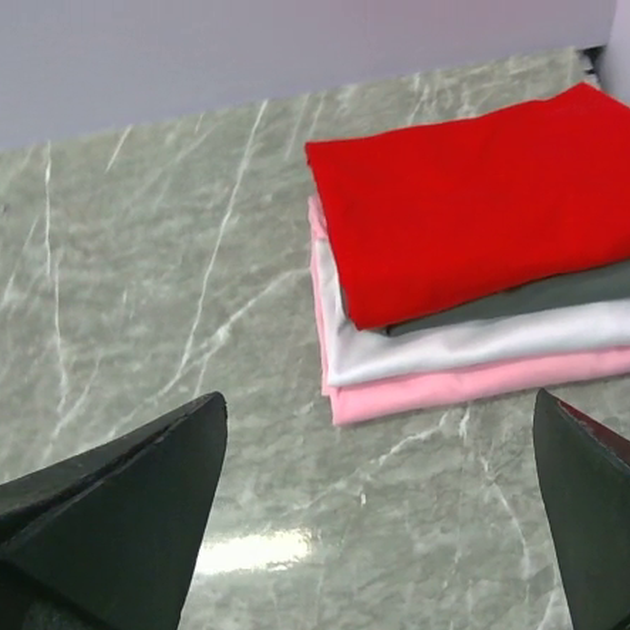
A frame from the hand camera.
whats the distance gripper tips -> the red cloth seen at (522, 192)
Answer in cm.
29.6 cm
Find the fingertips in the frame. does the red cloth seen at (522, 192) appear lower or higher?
higher
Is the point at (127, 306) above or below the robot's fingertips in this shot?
above
